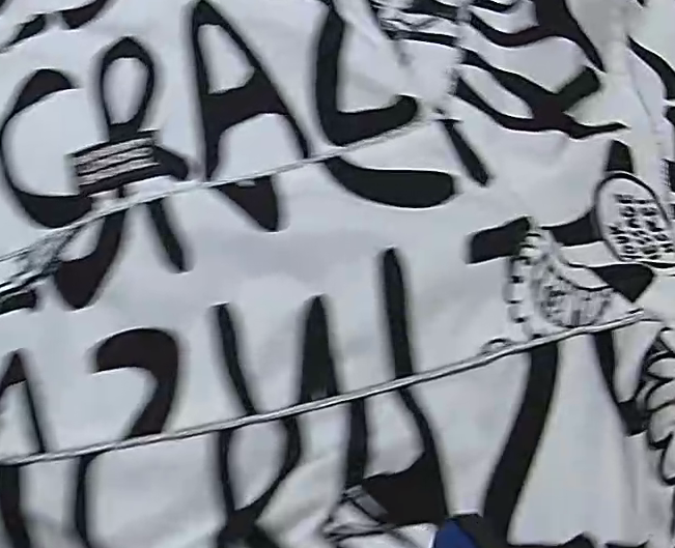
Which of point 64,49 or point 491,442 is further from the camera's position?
point 64,49

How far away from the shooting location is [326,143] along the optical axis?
29.1cm

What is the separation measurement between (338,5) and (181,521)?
0.261 m

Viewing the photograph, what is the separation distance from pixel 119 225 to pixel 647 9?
0.321 meters

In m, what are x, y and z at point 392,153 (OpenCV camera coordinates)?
(0.026, -0.054, 0.283)

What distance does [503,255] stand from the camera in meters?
0.258

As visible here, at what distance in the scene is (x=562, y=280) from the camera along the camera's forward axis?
25.1 cm

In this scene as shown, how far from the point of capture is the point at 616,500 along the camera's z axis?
216 mm

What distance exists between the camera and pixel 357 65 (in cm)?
30.2

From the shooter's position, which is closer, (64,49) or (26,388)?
(26,388)

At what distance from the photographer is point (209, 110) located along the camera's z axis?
30.7 centimetres

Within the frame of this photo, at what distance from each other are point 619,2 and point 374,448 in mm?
271

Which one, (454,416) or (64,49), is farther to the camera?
(64,49)

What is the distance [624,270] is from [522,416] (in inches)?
2.91

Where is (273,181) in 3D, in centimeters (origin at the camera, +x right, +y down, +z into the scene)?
(-2.8, -4.2, 28.5)

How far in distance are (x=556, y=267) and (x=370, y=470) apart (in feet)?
0.363

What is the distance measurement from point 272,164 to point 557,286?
0.452 feet

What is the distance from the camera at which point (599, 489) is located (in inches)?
8.64

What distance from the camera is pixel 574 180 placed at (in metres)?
0.268

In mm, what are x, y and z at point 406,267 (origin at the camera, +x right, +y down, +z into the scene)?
(29, -3, 261)

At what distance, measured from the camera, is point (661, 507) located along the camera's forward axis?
0.212m
